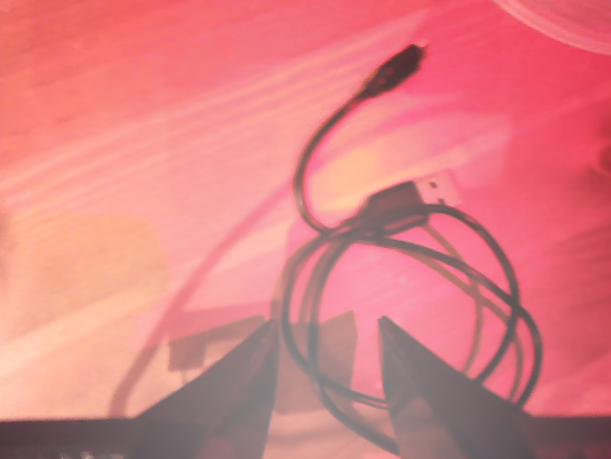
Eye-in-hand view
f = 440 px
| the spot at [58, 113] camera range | 5.8 in. |
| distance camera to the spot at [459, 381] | 3.6 in. |
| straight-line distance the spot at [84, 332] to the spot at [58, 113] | 2.9 in. |
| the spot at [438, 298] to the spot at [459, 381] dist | 3.0 in. |
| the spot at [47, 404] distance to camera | 5.8 in. |
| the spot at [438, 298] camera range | 6.5 in. |
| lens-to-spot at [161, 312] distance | 6.0 in. |
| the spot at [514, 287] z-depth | 6.4 in. |
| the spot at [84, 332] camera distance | 5.9 in. |
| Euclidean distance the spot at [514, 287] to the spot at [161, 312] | 5.0 in. |
